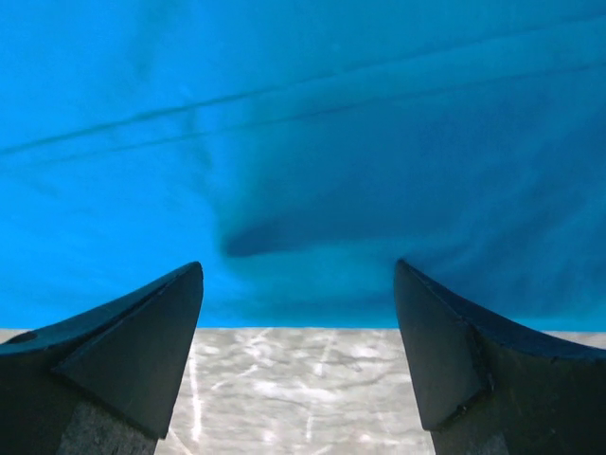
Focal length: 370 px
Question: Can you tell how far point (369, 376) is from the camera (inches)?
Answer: ~7.4in

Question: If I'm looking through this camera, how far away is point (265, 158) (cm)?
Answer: ~13.6cm

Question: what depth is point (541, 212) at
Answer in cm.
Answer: ~12.3cm

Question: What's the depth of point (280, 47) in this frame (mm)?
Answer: ~114mm

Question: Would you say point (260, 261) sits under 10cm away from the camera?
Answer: no

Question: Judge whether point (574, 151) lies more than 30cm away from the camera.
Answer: no

